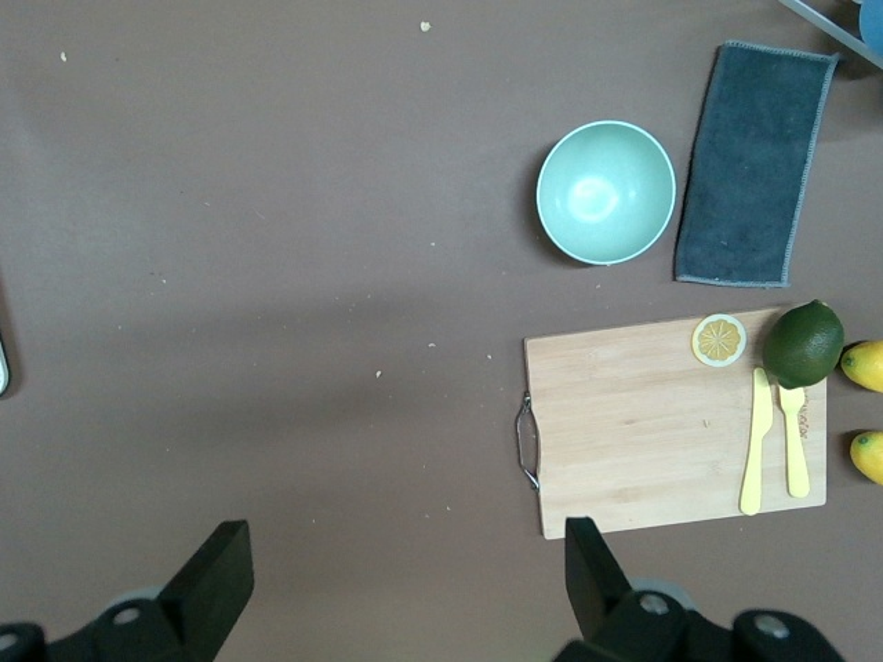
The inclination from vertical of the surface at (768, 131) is 89 degrees.
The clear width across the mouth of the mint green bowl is 125 mm.
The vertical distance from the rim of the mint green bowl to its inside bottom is 36 mm.
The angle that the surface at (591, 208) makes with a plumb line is 87 degrees.
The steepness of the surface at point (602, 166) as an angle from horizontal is 19 degrees.
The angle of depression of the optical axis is 80 degrees.
